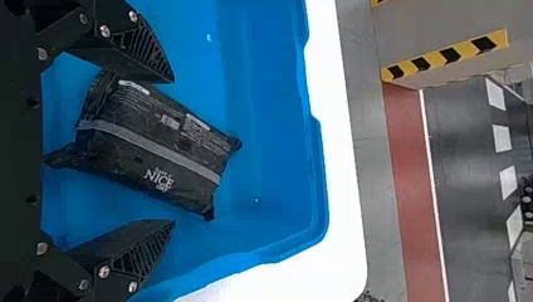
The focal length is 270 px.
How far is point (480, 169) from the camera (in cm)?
396.6
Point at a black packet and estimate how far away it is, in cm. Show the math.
Position in the image: (145, 145)
Opposite edges: (131, 187), (162, 95)
Span in pixels = sqrt((162 - 131)**2 + (187 - 95)**2) = 97 px
Actual span ~ 7.5 cm
Depth = focal length * actual span / span in pixels = 270 * 7.5 / 97 = 20.9 cm
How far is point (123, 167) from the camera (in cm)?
19.1
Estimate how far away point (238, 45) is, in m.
0.30
